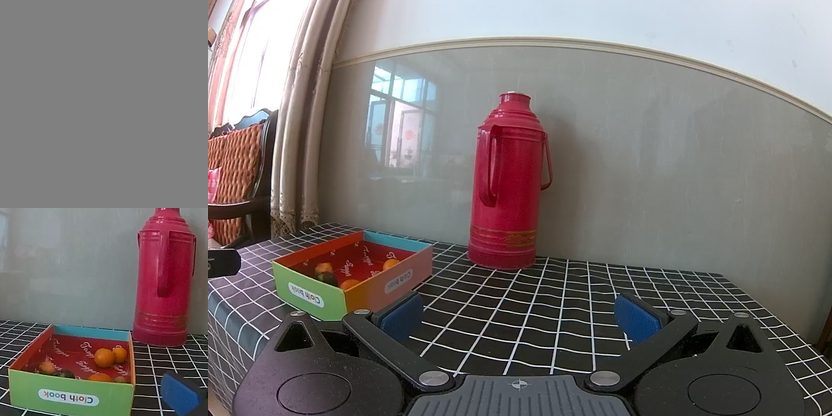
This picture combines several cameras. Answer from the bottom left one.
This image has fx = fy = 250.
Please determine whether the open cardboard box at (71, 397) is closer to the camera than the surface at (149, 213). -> yes
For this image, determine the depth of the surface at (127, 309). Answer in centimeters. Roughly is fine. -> 76 cm
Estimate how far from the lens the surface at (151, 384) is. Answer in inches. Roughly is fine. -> 17 in
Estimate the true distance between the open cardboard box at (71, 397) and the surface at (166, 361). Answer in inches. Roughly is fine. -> 11 in
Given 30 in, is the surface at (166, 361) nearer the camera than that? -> yes
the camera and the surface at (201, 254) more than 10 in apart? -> yes
